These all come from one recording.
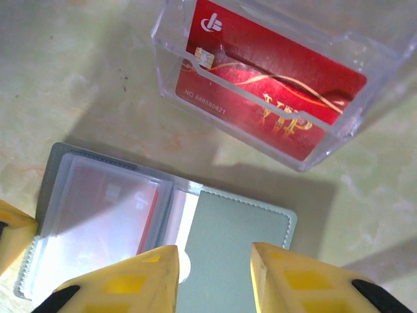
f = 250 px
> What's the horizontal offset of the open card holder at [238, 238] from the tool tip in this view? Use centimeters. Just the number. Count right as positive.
1.5
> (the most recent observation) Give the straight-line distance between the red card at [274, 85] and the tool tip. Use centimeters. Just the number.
8.5
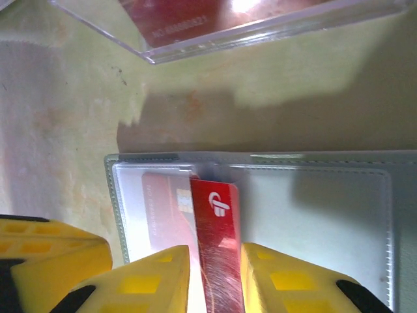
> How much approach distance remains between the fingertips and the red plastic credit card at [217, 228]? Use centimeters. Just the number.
1.5
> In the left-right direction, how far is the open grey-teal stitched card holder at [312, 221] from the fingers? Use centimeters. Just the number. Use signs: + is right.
3.5
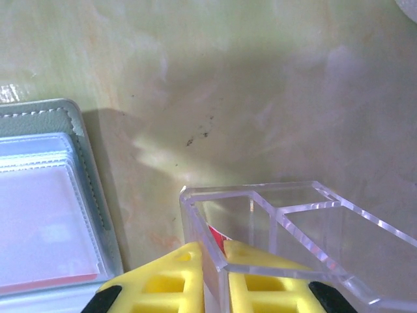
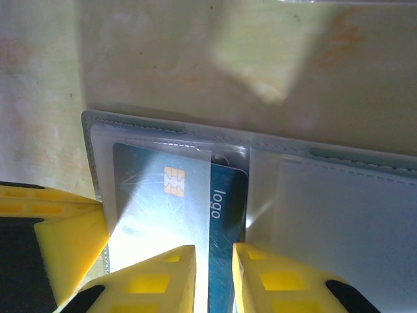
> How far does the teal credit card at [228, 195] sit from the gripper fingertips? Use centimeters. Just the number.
2.4
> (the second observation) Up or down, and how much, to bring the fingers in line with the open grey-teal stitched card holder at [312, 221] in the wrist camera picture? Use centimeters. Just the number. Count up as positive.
1.3
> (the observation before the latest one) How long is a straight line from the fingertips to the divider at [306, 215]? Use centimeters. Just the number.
5.4
